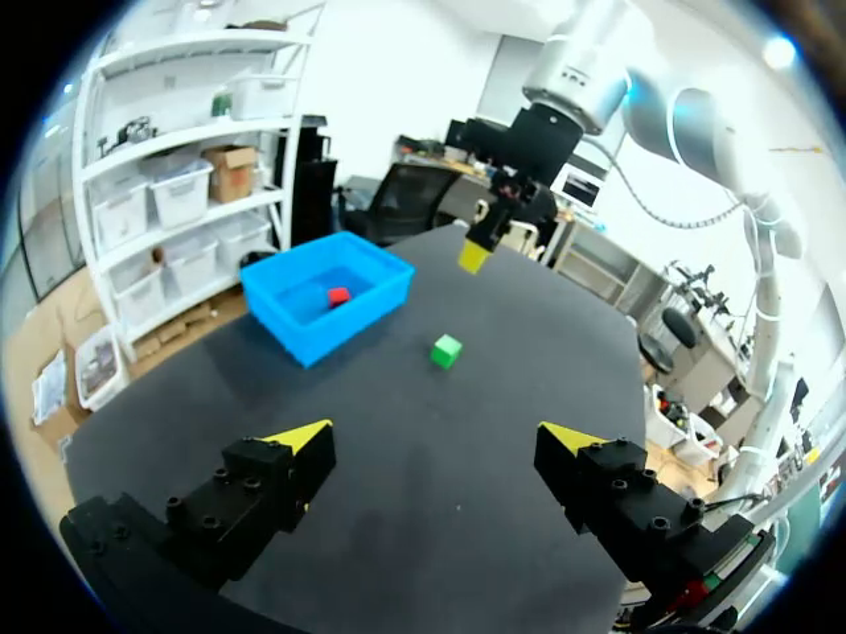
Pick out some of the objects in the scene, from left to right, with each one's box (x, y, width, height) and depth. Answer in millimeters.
- cardboard box: [204, 145, 54, 58]; 901 mm
- clear plastic storage box: [212, 211, 60, 61]; 1210 mm
- blue plastic bin: [241, 232, 174, 135]; 415 mm
- red cube: [328, 287, 24, 21]; 404 mm
- black office chair: [338, 164, 123, 82]; 1350 mm
- green cube: [431, 334, 32, 36]; 385 mm
- black office chair: [638, 308, 60, 67]; 1226 mm

